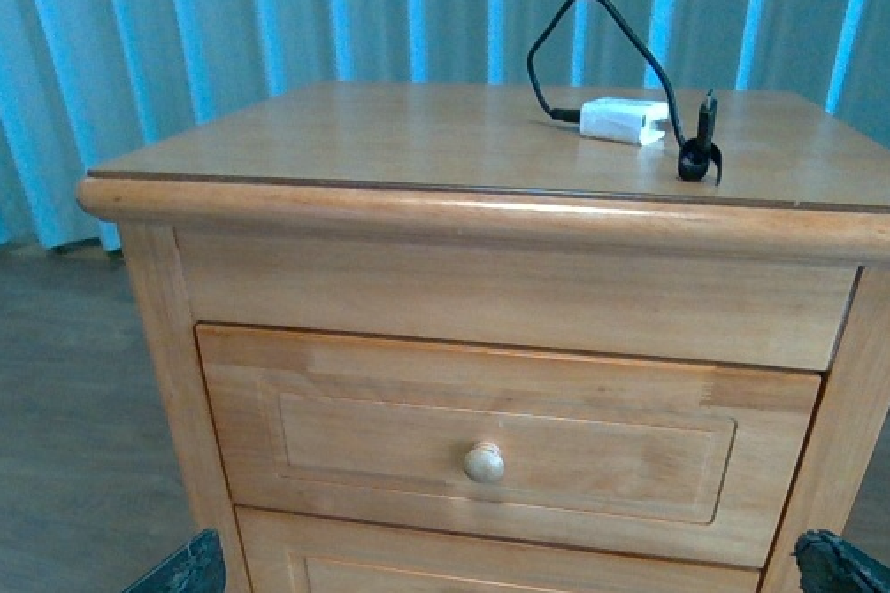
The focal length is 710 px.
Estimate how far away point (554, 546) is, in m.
0.48
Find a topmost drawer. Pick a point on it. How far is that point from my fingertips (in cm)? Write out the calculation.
Where the fingertips would meet: pixel (498, 547), depth ~ 10.0 cm
Topmost drawer: pixel (468, 291), depth ~ 39.6 cm
Forward = object depth - fingertip depth = 39.6 - 10.0 = 29.6 cm
Right of the fingertips ~ 0.6 cm
Down from the fingertips ~ -7.7 cm
Straight-line distance = sqrt(forward**2 + right**2 + down**2) = sqrt(29.6**2 + 0.6**2 + (-7.7)**2) = 30.6 cm
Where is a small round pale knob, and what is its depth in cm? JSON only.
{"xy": [483, 464], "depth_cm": 42.9}
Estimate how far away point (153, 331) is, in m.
0.45
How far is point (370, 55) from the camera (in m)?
1.41
